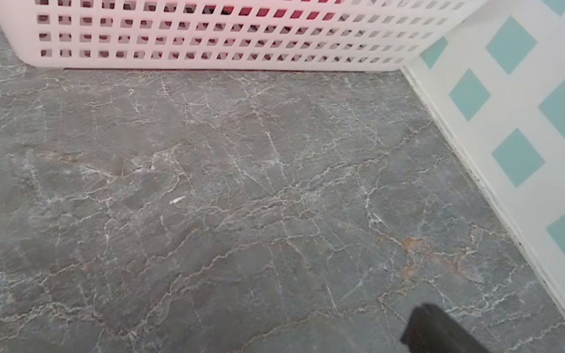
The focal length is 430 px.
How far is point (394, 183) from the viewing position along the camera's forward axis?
0.955 feet

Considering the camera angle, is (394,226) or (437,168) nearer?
(394,226)

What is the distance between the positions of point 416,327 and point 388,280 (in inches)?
5.59

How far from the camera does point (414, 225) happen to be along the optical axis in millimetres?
277

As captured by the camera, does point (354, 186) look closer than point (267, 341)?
No

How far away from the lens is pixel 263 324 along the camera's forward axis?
0.680 ft

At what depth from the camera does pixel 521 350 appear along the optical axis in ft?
0.829

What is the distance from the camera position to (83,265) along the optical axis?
188 millimetres

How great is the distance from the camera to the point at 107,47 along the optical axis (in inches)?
9.23

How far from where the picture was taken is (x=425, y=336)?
104 millimetres

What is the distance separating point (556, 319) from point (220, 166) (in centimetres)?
19.2

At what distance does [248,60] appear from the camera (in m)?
0.290

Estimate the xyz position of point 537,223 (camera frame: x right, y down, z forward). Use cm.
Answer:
(17.3, 2.6, 35.2)

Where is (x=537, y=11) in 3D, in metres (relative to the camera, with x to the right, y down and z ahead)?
(0.175, -0.112, 0.332)

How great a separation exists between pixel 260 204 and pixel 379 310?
7.4 cm

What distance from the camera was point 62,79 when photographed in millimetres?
241

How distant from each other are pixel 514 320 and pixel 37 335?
234 millimetres

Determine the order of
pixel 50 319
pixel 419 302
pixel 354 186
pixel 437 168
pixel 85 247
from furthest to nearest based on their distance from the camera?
1. pixel 437 168
2. pixel 354 186
3. pixel 419 302
4. pixel 85 247
5. pixel 50 319

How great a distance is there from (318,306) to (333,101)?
147 mm

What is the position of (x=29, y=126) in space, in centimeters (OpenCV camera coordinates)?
(-14.2, -2.5, 21.6)

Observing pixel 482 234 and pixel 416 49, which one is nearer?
pixel 482 234

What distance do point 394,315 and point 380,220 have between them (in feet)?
0.168

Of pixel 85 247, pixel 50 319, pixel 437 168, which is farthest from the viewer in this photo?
pixel 437 168
